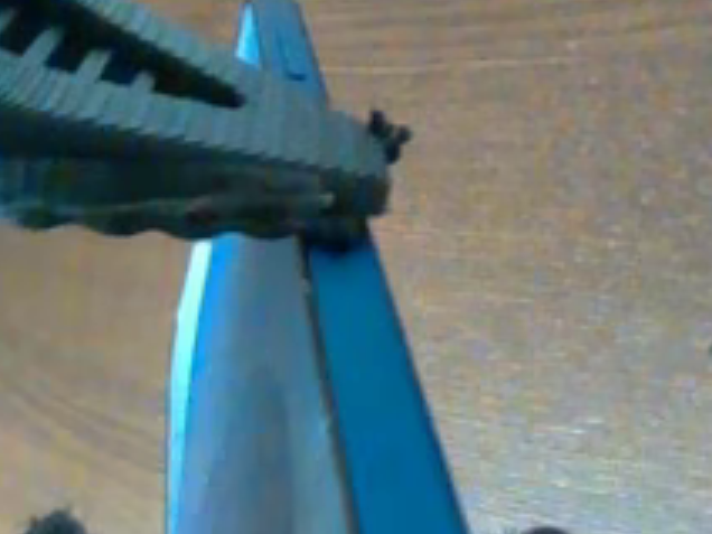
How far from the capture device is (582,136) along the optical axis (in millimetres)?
318

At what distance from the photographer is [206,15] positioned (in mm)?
476

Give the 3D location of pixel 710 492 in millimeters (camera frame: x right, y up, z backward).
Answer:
(88, -55, -280)

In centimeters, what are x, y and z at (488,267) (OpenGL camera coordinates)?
(4.1, 0.1, -34.1)

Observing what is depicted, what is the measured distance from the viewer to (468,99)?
0.353 m

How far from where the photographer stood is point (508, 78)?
1.121 ft

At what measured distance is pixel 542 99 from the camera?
33.0cm

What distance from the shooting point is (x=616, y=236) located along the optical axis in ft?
1.006

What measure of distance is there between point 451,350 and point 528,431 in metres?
0.038

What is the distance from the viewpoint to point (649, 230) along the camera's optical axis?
298 millimetres

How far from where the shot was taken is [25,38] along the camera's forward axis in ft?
0.332

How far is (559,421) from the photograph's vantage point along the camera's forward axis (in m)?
0.315

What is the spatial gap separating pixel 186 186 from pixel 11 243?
1.771ft

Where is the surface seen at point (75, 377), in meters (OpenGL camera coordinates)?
(-0.136, -0.053, -0.528)
